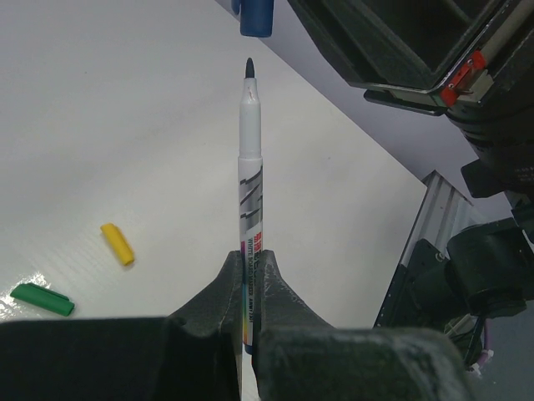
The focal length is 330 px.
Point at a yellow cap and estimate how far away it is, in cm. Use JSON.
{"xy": [113, 236], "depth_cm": 29.0}
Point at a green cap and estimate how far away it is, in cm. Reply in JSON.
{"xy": [42, 296], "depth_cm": 24.2}
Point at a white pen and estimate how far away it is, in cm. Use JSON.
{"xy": [251, 160], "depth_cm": 12.2}
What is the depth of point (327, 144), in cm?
52.8
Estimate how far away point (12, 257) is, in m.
0.254
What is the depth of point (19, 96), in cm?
33.1
